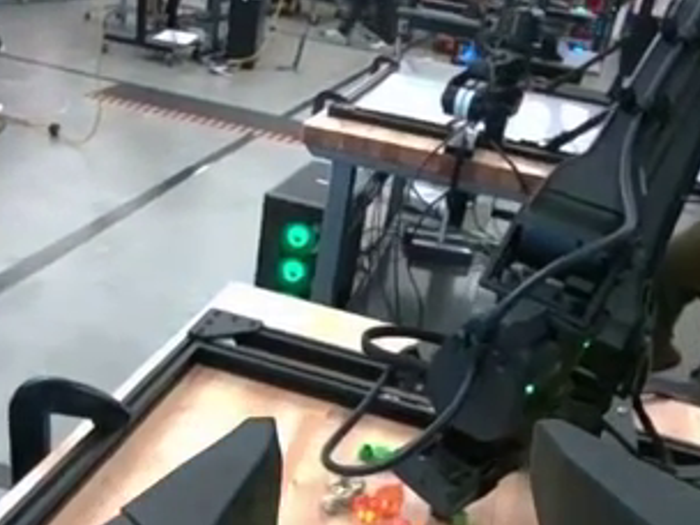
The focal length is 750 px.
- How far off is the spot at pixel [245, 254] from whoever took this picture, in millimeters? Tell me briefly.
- From the viewpoint of this photo, the spot at pixel [245, 254] is 3038 mm away.
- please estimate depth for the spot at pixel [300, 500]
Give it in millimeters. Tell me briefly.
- The distance from the camera to the spot at pixel [300, 500] is 578 mm.
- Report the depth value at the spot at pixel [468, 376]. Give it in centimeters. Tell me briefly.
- Along the camera's viewing axis, the spot at pixel [468, 376] is 43.4 cm out.
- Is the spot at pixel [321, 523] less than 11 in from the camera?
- No.
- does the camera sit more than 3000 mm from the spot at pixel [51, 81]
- Yes.
